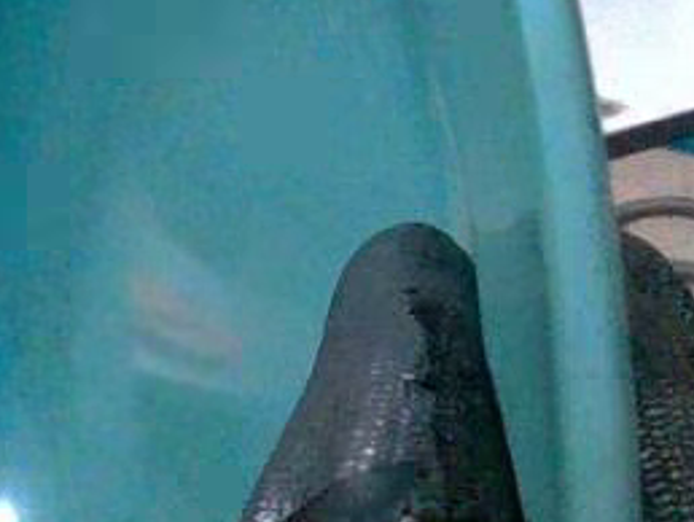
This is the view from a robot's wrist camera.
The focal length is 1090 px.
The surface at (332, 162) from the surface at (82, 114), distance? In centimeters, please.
approx. 7.3 cm
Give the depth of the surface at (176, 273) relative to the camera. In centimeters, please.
approx. 15.5 cm
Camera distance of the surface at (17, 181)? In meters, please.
approx. 0.200 m
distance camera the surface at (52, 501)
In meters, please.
approx. 0.202 m
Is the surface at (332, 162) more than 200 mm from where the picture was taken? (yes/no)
no
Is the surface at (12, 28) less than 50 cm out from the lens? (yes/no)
yes
